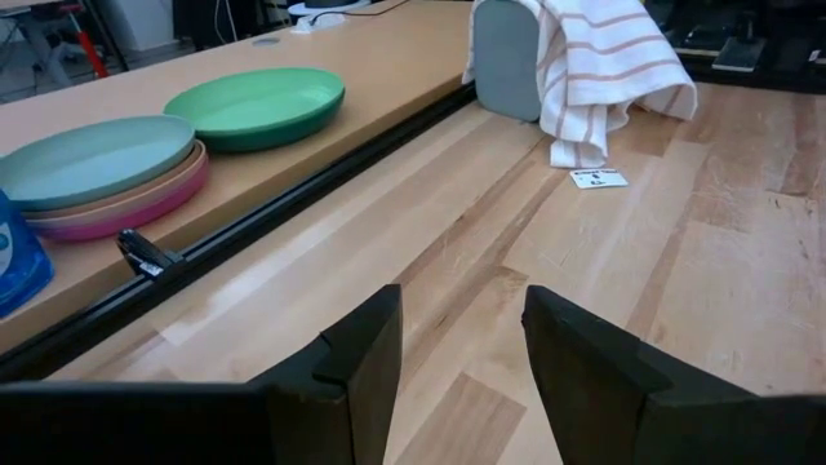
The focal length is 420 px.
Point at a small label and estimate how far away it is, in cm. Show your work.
Position in the image: (589, 178)
Edge pixels: (573, 178), (624, 178)
Size in the image = 624 - 573 = 51 px
True size ~ 5.0 cm
Depth = focal length * true size / size in the image = 420 * 5.0 / 51 = 41.2 cm
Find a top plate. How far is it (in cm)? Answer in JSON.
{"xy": [96, 160], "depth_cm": 48.0}
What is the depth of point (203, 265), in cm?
34.7
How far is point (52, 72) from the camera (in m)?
2.47
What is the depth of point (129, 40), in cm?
367.2
